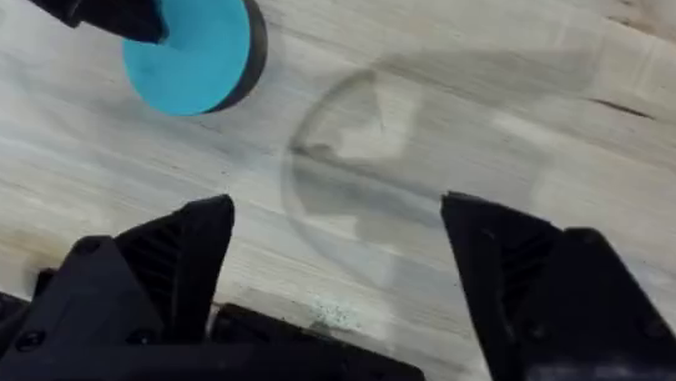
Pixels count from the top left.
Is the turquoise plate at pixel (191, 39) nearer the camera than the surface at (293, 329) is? yes
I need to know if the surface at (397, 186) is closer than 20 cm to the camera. no
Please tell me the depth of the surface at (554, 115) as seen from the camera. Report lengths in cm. The depth is 36.5 cm.
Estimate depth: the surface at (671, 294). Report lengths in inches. About 15.6 in from the camera.
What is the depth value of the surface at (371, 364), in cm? 42.3 cm, roughly.
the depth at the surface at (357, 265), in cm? It's about 40.8 cm away.
